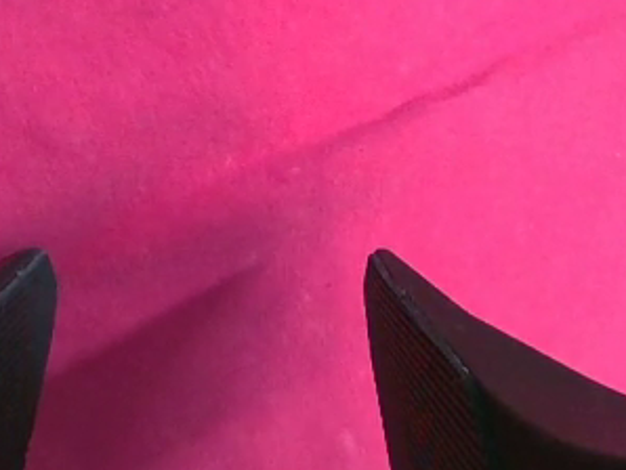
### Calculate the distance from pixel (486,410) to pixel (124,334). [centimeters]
Roughly 9.4 cm

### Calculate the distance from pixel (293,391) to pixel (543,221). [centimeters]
Roughly 7.5 cm

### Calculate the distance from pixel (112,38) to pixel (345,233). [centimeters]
Roughly 6.4 cm

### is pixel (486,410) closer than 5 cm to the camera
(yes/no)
No

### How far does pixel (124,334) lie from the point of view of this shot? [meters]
Roughly 0.158 m

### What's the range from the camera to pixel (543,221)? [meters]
Roughly 0.205 m

